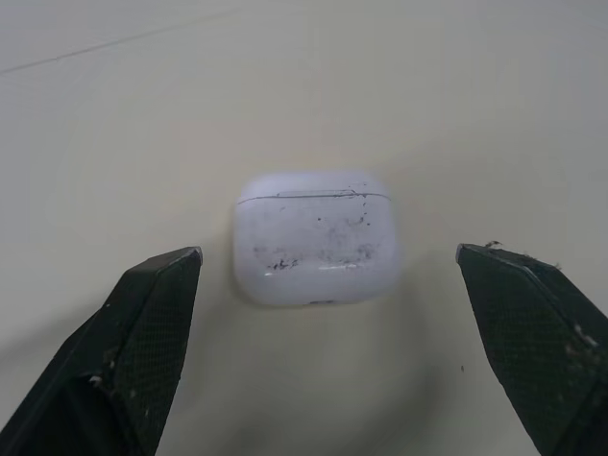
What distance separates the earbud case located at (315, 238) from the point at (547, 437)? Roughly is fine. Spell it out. six centimetres
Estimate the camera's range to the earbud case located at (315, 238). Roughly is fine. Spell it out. ten centimetres
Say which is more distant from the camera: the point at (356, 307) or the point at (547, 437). the point at (356, 307)
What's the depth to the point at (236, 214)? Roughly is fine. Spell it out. eleven centimetres
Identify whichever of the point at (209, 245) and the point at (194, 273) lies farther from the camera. the point at (209, 245)
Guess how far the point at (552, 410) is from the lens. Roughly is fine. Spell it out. six centimetres
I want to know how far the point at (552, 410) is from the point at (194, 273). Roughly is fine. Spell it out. eight centimetres
